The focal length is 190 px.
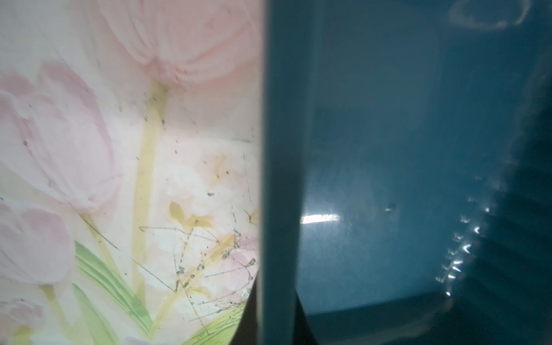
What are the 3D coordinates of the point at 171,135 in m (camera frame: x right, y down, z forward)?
(-0.071, -0.022, 0.136)

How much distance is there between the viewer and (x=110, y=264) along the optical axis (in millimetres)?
182

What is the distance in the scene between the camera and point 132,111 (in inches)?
5.09

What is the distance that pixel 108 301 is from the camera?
20.2 centimetres

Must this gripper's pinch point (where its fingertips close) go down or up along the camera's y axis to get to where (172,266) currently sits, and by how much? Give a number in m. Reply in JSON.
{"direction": "down", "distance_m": 0.037}

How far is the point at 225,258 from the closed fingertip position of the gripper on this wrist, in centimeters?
10.2

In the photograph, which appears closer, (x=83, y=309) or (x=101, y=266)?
(x=101, y=266)

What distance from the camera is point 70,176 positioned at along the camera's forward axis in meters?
0.147

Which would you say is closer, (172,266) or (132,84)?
(132,84)

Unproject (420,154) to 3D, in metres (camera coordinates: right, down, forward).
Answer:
(0.092, -0.008, 0.121)

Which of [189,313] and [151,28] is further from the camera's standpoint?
[189,313]

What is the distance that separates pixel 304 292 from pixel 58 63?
0.233 meters

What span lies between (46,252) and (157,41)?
206 millimetres

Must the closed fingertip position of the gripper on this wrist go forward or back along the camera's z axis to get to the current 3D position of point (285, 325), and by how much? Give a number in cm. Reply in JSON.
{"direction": "back", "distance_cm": 3.2}

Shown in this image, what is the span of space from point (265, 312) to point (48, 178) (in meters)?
0.188

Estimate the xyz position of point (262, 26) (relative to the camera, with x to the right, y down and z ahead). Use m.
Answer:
(-0.006, -0.077, 0.112)

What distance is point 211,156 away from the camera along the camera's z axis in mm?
143

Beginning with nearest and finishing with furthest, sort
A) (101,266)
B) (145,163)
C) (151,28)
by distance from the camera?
(151,28) < (145,163) < (101,266)

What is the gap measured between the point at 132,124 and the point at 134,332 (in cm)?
23.4

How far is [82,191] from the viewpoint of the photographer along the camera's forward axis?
15.1 centimetres

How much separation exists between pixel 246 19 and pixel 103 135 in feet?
0.397

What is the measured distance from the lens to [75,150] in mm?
139

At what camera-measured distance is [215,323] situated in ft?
0.721

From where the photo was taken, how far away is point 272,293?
3.60 inches

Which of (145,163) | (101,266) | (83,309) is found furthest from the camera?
(83,309)

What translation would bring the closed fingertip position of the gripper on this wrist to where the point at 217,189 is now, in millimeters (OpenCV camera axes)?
(-44, -35, 58)
